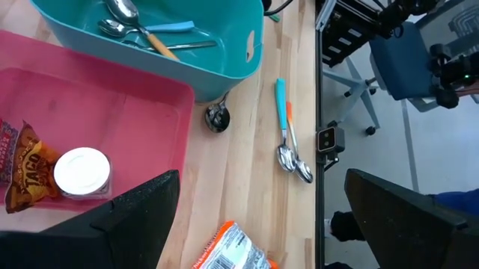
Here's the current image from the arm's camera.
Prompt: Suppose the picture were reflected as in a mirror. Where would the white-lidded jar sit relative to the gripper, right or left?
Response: right

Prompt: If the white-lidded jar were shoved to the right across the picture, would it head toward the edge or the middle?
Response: the middle

